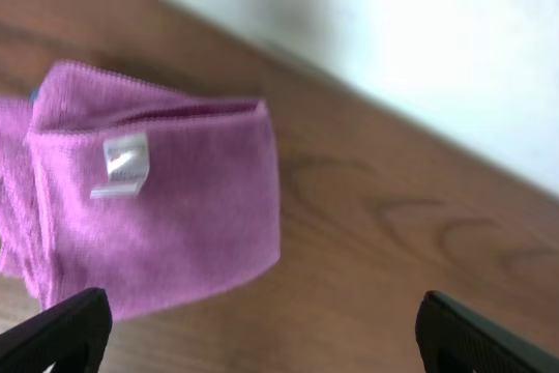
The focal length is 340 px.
### how far left right up down to get on the small white tag located at [125, 149]
(Unit: centimetres)
Left 6.3 centimeters / up 1.8 centimeters.

### The cloth located at [167, 245] — left of the gripper or not? True or false?
True.

### How far does the hand need to go straight ahead to be even with the small white tag located at [125, 149], in centimetres?
7.9 centimeters.

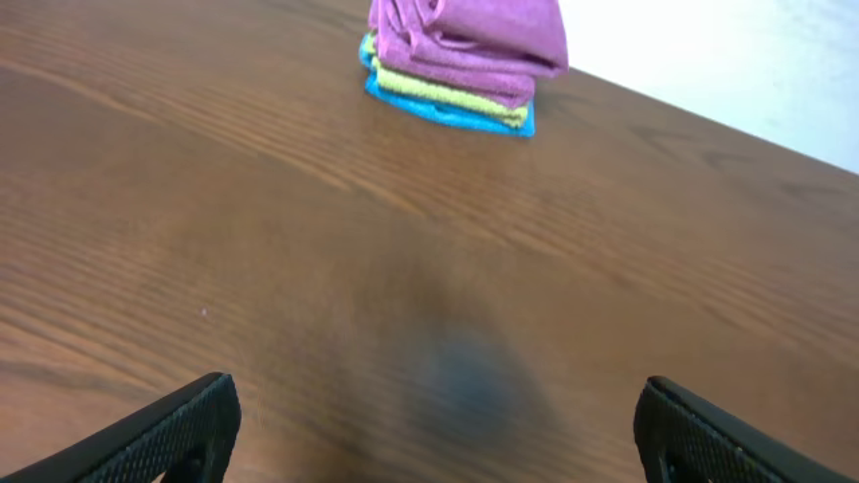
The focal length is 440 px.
### how far left right up down to get on the cloth located at [397, 82]
(Unit: centimetres)
Left 3.2 centimeters / up 2.8 centimeters.

### How far does the hand need to go straight ahead to be even with the cloth located at [397, 82], in centimetres?
35.1 centimeters.

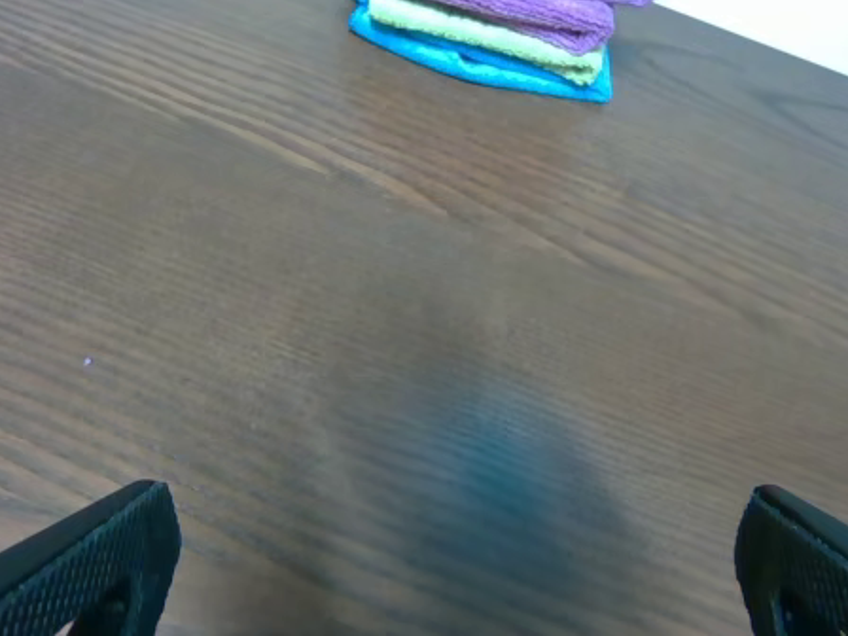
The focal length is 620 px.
### how far left right up down to get on the cloth located at [411, 14]
(Unit: centimetres)
Left 2.3 centimeters / up 6.2 centimeters.

### How far does the hand need to go straight ahead to be even with the cloth located at [411, 14], in centimetres?
32.6 centimeters.

